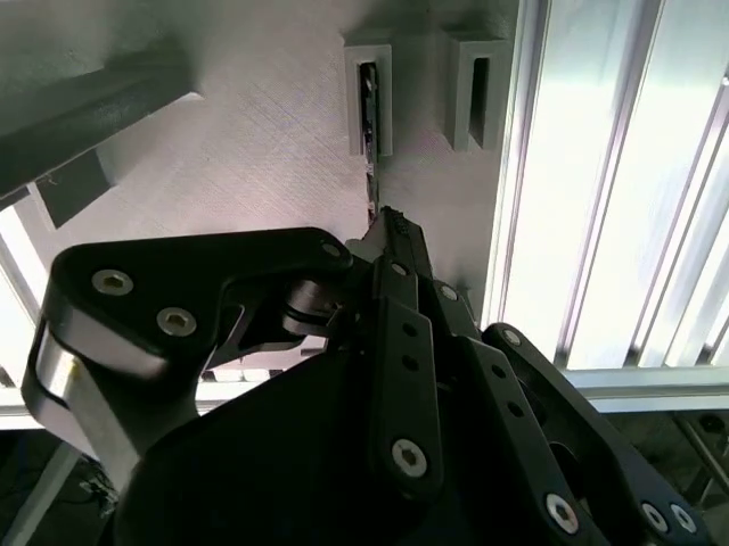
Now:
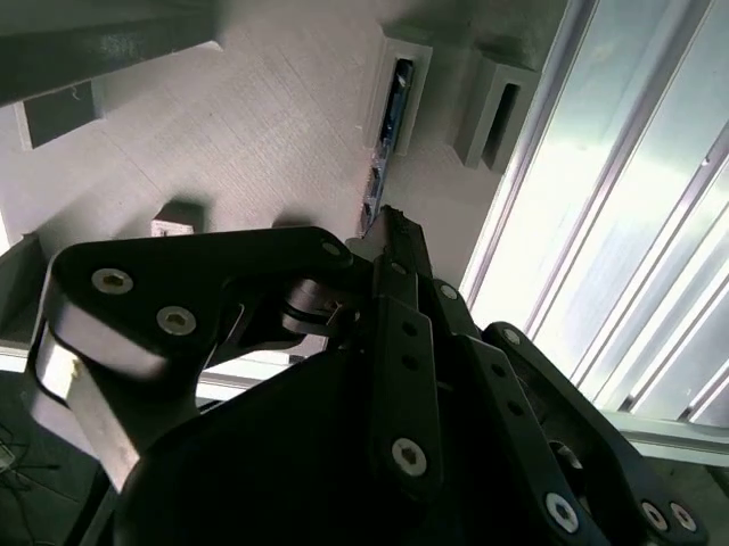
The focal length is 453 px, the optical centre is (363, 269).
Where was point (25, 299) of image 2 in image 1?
hidden
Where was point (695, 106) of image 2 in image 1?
[698, 25]
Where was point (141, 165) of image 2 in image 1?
[159, 220]
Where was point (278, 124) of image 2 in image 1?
[270, 153]
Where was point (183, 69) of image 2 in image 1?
[174, 124]
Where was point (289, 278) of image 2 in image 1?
on the gripper
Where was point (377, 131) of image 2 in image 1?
[360, 137]
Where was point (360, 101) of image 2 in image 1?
[341, 112]
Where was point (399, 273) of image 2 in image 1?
[399, 274]
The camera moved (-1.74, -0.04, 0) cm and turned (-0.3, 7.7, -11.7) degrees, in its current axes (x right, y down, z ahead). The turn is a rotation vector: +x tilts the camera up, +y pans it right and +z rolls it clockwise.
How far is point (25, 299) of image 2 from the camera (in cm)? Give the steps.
In image 1: hidden, so can't triangulate
Estimated depth ≈ 19.9 cm
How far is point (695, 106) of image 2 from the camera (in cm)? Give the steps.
In image 1: (698, 25)
Lens distortion: small
With the camera's turn undone = (698, 25) rotated by (0.3, -7.7, 11.7) degrees = (650, 105)
Parallax in x = 650 - 695 = -45 px
Pixels from centre = 650 - 363 = 287 px
Depth = (focal length · move right - pixels from centre · move ahead) / parallax = (453 · (-1.74) - 287 · 0) / (-45) = (-788.22 - 0) / (-45) = -788.22 / (-45) = 17.5 cm
